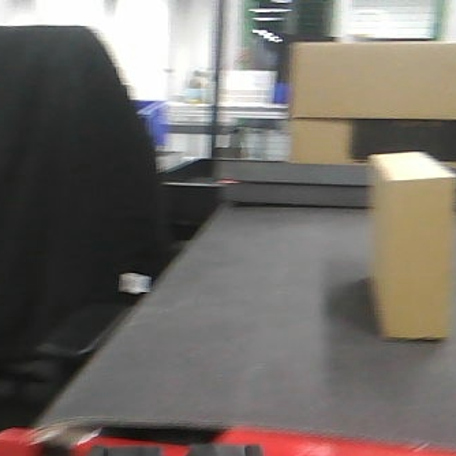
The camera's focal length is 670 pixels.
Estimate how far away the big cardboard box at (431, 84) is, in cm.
116.5
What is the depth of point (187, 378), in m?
0.53
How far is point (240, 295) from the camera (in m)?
0.73
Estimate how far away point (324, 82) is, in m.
1.26
